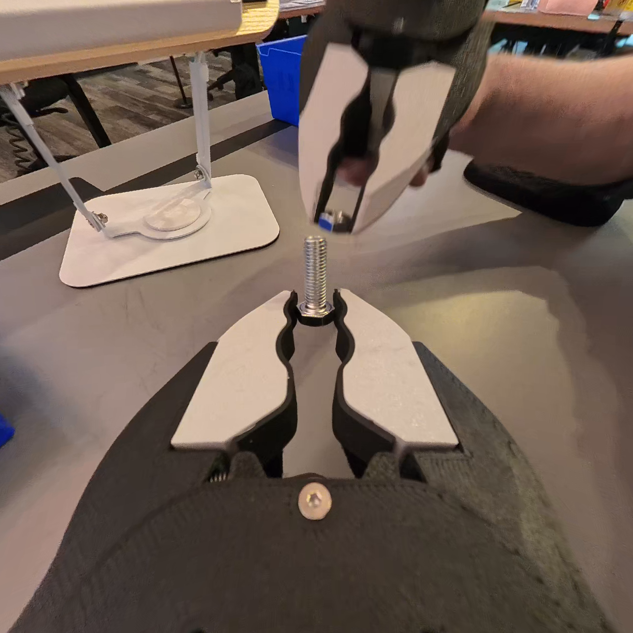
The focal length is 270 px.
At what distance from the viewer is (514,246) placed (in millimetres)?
302

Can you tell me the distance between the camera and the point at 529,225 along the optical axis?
0.325 metres

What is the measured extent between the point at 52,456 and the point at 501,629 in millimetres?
245

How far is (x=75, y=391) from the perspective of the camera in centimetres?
19.9

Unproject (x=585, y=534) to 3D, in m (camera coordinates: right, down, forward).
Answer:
(0.153, 0.124, 0.151)

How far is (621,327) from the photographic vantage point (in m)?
0.235

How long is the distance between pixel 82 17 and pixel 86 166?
330 mm

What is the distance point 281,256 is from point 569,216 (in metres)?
0.352

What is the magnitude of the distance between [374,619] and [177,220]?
1.159ft

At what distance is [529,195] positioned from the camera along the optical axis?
338mm

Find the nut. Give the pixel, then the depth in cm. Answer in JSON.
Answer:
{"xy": [339, 219], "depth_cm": 13.7}

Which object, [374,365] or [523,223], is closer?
[374,365]

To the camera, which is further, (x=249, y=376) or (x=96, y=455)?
(x=96, y=455)

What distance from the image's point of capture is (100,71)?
3.319 meters

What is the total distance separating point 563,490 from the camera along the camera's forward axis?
164 millimetres

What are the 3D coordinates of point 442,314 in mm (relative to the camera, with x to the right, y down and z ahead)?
(116, -2, 244)

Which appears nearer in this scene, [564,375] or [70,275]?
[564,375]

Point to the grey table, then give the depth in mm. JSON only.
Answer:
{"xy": [445, 325], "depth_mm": 236}

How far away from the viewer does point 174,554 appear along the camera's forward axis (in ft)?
0.140

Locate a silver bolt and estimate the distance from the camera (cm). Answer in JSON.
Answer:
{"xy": [315, 270], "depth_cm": 10.9}
